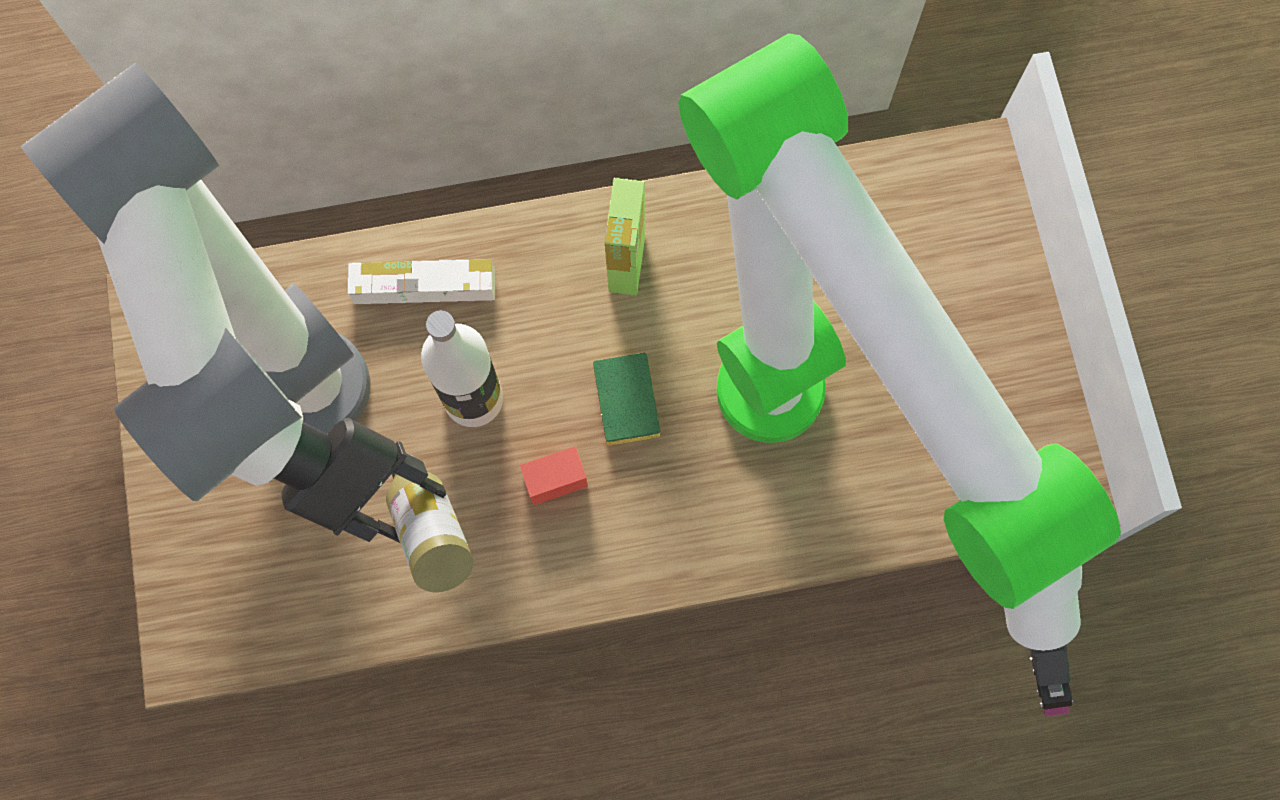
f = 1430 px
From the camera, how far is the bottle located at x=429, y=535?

~1.37m

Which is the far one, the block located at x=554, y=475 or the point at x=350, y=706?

The point at x=350, y=706

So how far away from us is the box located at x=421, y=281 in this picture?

~1.83m

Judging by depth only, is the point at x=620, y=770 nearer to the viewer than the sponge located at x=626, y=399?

No

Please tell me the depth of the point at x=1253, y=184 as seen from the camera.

~2.59m

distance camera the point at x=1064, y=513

~1.22m

